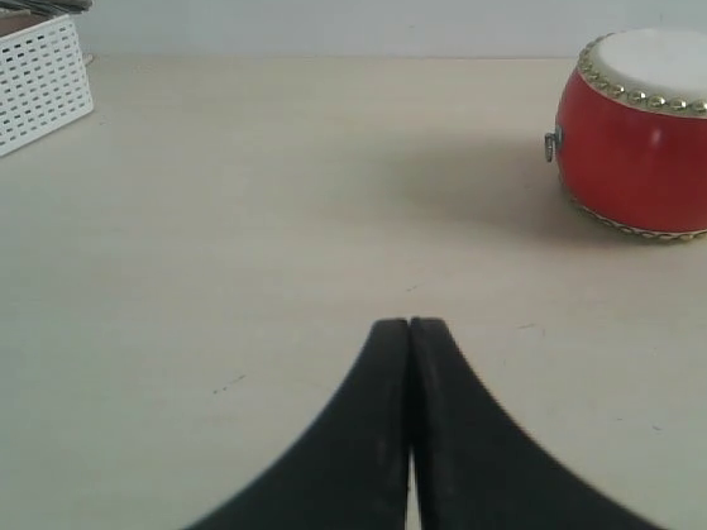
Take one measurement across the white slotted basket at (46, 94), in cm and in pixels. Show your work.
Actual size ≈ 8.8 cm
Edge pixels: (24, 29), (47, 133)
Apparent size = sqrt((47 - 24)^2 + (133 - 29)^2) = 107 px
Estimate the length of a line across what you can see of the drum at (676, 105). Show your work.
Actual size ≈ 14.3 cm
Edge pixels: (629, 231), (704, 34)
Apparent size = sqrt((704 - 629)^2 + (231 - 34)^2) = 211 px
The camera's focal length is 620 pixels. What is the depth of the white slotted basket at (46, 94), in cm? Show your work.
Depth = focal length * actual size / apparent size = 620 * 8.8 / 107 = 51.0 cm
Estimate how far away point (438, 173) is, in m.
0.483
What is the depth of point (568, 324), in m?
0.354
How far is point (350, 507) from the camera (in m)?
0.062
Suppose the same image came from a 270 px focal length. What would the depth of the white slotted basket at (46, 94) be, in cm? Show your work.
Depth = focal length * actual size / apparent size = 270 * 8.8 / 107 = 22.2 cm
